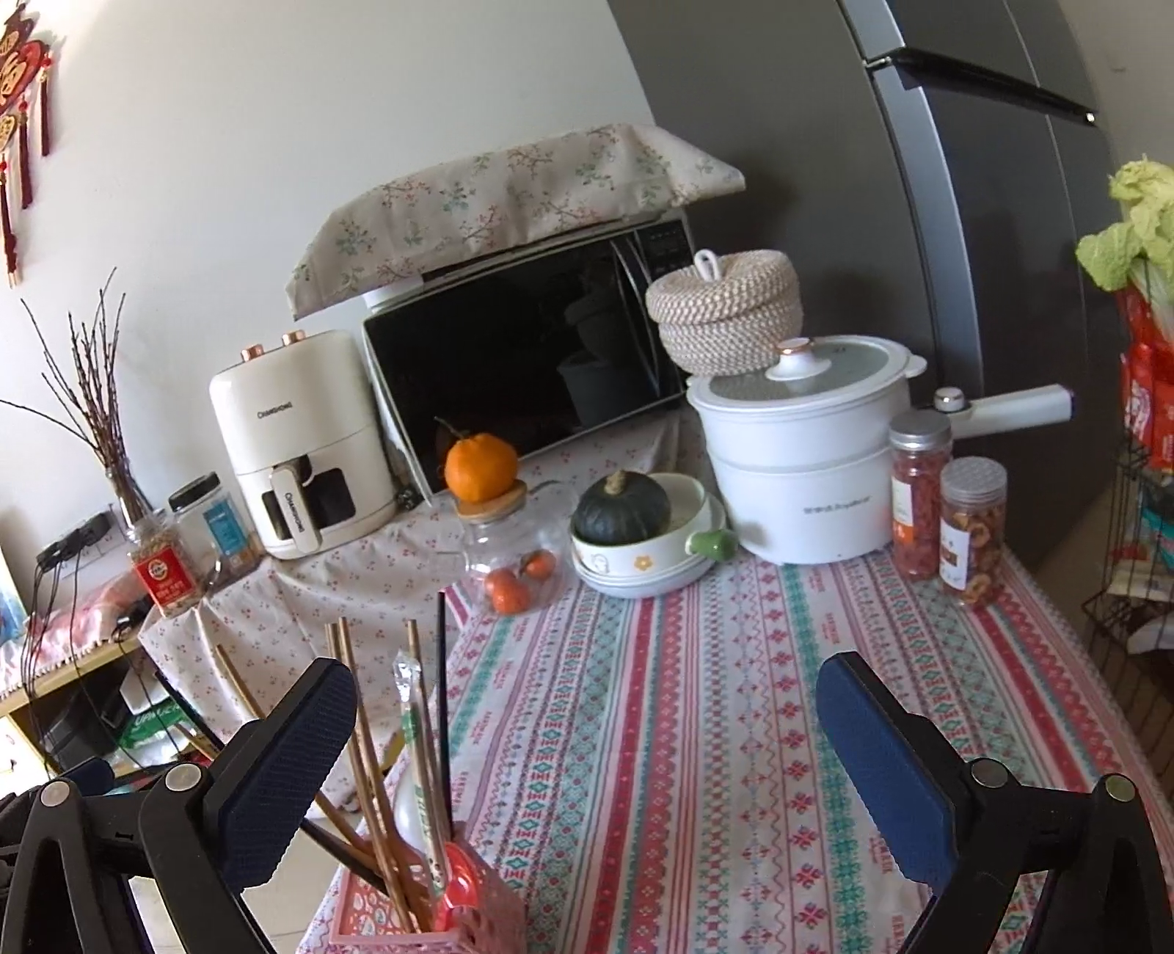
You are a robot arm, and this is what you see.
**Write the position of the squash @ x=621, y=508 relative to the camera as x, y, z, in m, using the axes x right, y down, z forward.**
[0.033, 0.015, 0.551]

